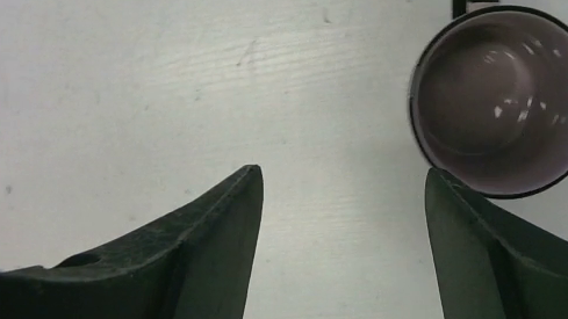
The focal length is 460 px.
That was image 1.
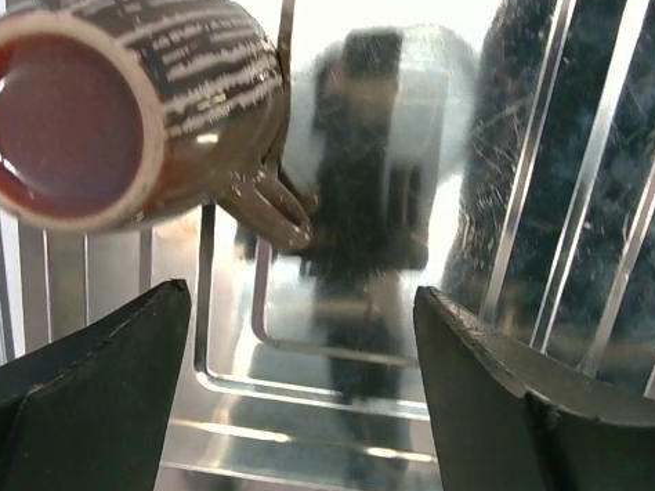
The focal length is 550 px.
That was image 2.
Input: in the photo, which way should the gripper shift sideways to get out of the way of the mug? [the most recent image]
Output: Right
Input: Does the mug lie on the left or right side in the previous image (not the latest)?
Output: Right
